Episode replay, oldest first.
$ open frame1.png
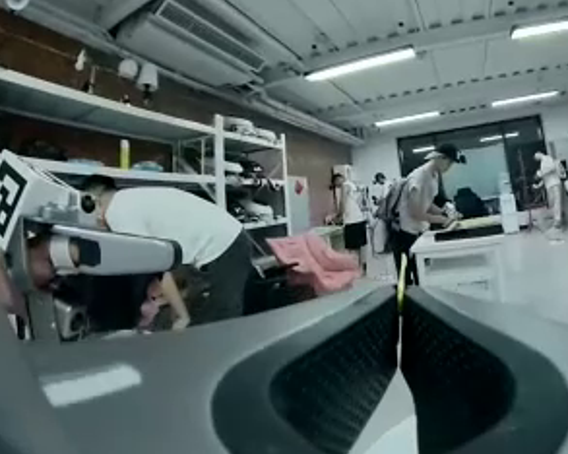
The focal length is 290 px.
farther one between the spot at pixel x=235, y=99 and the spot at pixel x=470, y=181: the spot at pixel x=470, y=181
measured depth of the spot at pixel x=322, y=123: 15 feet
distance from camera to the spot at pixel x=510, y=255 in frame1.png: 11 feet
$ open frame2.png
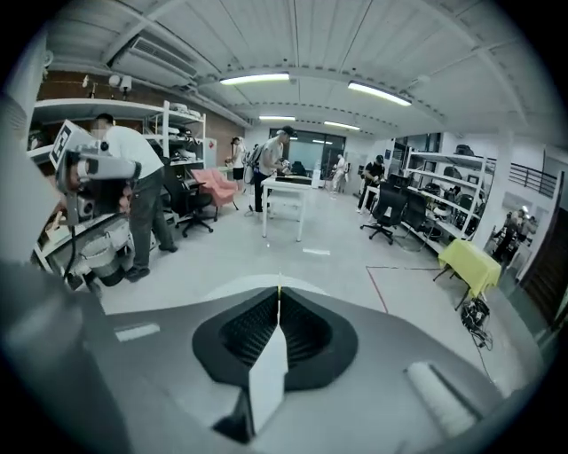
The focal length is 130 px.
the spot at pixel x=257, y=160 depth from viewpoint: 6 feet
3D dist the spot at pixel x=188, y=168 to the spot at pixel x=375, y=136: 22 feet
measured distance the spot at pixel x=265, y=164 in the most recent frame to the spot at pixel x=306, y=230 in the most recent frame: 4 feet
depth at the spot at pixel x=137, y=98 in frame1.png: 9 feet
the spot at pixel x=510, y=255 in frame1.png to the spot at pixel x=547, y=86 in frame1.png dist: 10 feet
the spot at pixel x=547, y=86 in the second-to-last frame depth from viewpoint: 10 feet
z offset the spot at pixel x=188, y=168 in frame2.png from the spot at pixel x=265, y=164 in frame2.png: 2 feet
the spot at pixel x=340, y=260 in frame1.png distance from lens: 10 feet
